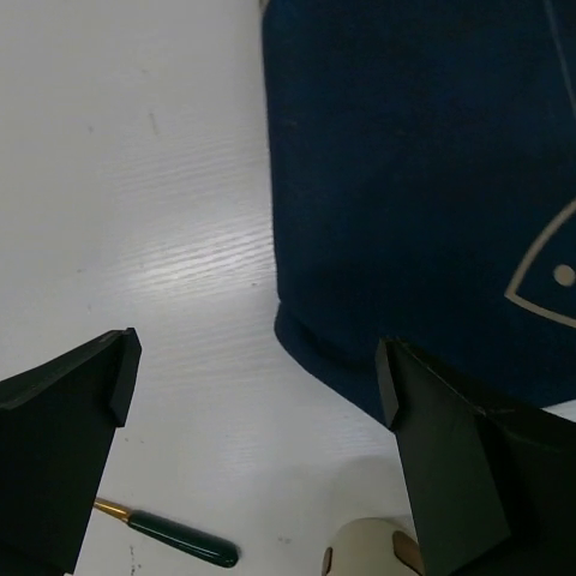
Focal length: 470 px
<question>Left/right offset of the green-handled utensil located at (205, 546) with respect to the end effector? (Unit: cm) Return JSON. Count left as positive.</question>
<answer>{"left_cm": 4.2}</answer>
